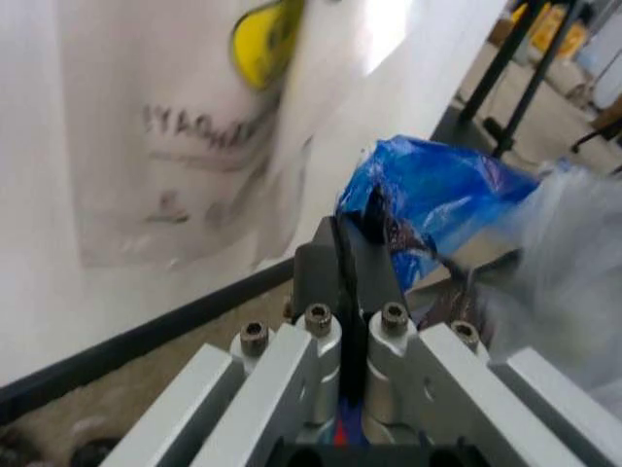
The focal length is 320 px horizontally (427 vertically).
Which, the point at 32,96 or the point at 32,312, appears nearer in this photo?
the point at 32,96

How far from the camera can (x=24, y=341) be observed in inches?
12.07

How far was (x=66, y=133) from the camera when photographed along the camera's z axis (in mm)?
212

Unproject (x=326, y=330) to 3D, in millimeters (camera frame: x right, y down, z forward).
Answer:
(5, 20, 88)

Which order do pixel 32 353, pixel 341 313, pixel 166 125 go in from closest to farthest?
pixel 341 313 → pixel 166 125 → pixel 32 353

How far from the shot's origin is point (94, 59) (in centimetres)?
19.6

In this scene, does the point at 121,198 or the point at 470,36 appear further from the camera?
the point at 470,36

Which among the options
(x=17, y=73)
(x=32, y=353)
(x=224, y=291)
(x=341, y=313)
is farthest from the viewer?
(x=224, y=291)

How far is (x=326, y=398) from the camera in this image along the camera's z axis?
90 millimetres

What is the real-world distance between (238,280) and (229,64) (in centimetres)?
31.7

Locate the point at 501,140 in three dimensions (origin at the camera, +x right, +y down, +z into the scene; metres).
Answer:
(0.778, -0.288, 1.268)

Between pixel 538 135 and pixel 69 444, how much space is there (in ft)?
8.621

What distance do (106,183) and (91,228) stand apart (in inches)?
1.45

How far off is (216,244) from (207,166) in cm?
8.4

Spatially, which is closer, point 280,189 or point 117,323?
point 280,189

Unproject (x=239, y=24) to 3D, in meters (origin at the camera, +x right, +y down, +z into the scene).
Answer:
(-0.051, -0.117, 0.232)

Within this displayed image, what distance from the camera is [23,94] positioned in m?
0.197

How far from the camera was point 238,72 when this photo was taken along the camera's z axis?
0.820 ft

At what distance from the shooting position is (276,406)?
0.210 ft

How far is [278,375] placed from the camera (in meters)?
0.070

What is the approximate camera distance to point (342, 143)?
0.474m

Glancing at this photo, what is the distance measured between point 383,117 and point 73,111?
42.2cm

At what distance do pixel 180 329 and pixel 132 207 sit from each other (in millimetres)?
245
